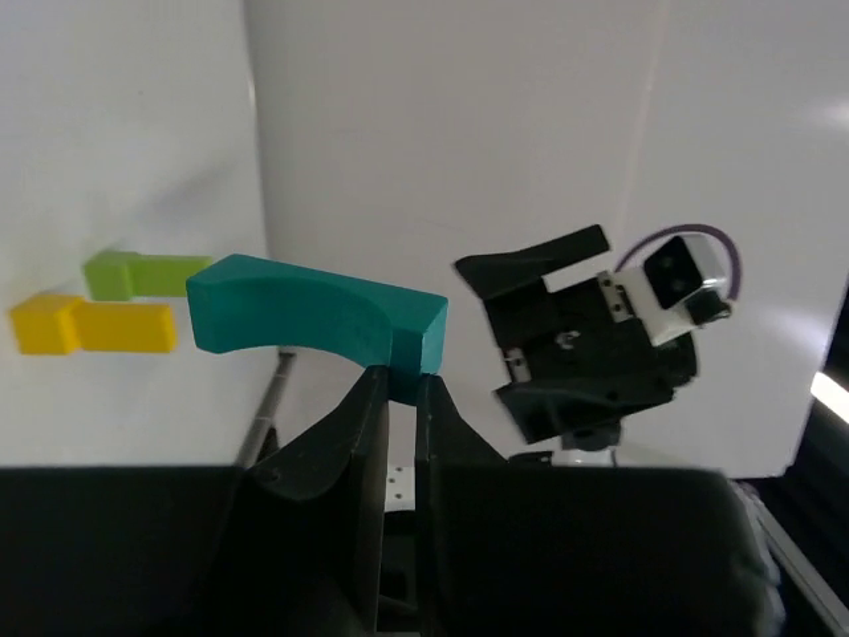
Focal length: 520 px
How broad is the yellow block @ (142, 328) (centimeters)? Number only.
2.7
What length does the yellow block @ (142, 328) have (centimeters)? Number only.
5.0
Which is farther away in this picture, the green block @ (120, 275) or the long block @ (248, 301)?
green block
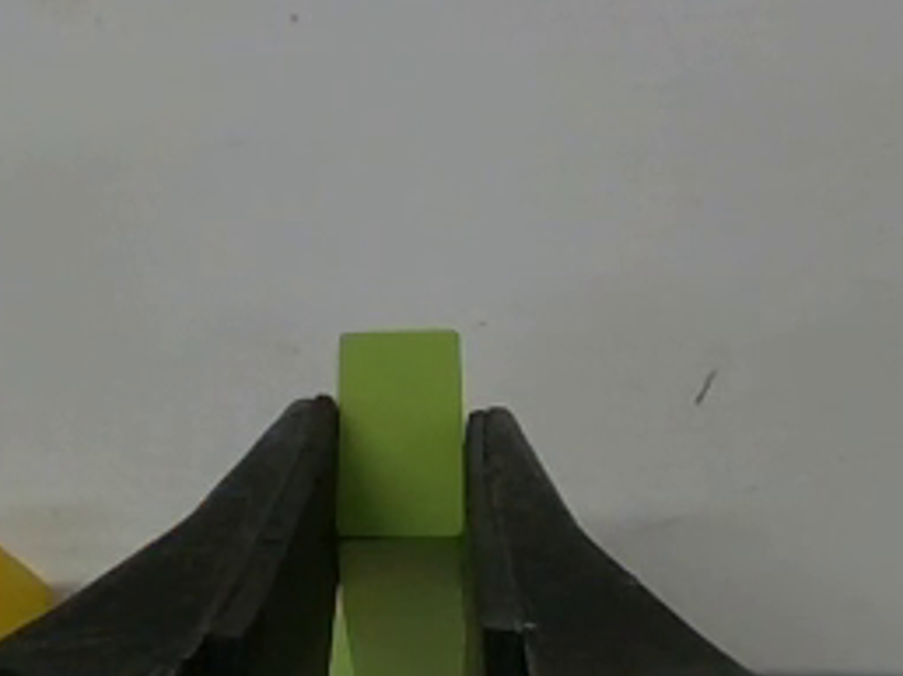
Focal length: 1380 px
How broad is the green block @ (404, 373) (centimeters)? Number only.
1.2
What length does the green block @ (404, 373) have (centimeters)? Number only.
2.1
